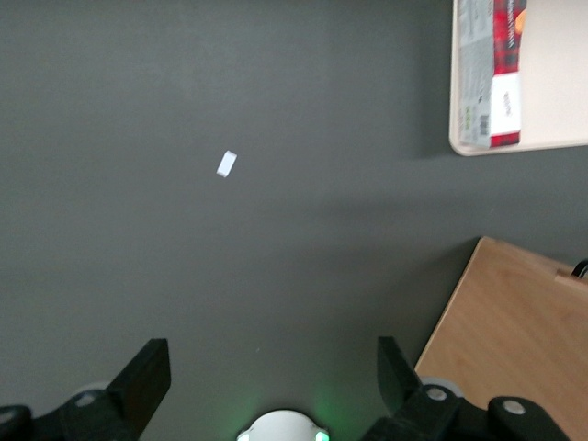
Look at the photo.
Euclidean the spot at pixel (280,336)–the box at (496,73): 20.9 inches
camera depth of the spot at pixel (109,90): 21.0 inches
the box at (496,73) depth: 17.9 inches
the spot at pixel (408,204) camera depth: 23.2 inches
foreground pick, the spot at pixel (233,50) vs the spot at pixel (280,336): the spot at pixel (233,50)
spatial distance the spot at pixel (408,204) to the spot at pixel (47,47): 23.4 inches
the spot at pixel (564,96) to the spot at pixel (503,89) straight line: 6.6 inches
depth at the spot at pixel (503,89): 18.1 inches
